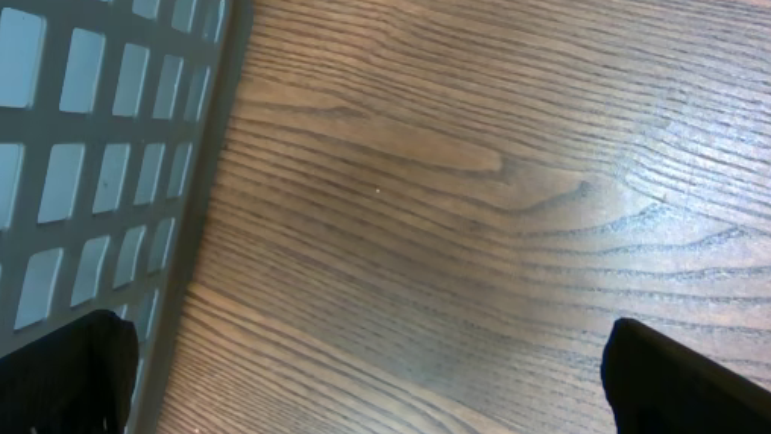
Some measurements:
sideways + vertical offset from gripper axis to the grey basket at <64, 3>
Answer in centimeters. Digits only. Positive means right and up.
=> (-8.5, 5.3)
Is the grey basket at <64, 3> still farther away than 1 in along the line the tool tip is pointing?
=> yes
